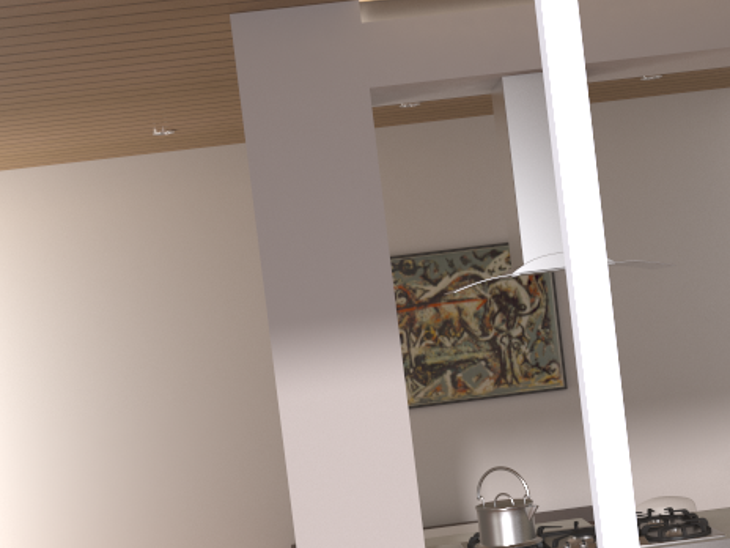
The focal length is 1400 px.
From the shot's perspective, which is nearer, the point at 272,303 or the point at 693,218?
the point at 272,303

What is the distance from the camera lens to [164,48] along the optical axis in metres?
4.74

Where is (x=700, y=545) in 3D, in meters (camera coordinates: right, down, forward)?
(1.05, 0.85, 4.29)

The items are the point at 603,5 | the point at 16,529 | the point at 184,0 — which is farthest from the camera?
the point at 16,529

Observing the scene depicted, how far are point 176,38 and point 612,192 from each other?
337cm

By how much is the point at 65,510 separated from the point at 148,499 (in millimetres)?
432

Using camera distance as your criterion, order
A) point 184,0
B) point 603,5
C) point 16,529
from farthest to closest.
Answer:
point 16,529
point 603,5
point 184,0

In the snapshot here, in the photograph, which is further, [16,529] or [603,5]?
[16,529]

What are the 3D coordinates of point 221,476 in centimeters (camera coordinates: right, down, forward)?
(-75, 105, 723)

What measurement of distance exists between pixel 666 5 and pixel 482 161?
2.95 m

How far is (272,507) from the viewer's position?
723cm

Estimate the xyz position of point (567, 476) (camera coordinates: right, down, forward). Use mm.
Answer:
(1069, 1069, 7306)

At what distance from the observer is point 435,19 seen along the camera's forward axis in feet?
14.4

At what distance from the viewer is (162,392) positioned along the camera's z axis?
23.7ft

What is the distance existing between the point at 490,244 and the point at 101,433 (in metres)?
2.25

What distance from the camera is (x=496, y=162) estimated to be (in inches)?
289

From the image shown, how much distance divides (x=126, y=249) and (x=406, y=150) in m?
1.54

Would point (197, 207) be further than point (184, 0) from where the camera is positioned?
Yes

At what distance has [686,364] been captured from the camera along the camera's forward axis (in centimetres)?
736

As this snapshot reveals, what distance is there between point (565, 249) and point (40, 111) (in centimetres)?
494

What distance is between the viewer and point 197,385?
7.24 m

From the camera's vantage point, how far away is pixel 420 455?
286 inches

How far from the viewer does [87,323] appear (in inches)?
284
